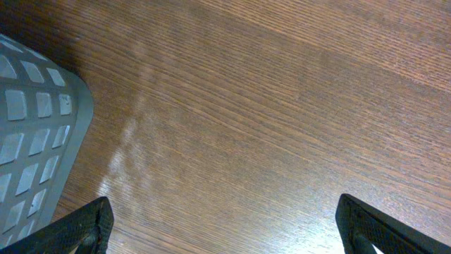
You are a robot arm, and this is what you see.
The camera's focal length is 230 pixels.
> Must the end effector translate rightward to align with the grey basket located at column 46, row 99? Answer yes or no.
No
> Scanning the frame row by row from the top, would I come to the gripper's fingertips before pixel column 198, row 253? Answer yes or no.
Yes.
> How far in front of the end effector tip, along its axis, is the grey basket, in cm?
The grey basket: 9.8 cm.
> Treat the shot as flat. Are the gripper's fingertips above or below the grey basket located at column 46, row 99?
The gripper's fingertips appear below the grey basket located at column 46, row 99 in the shot.
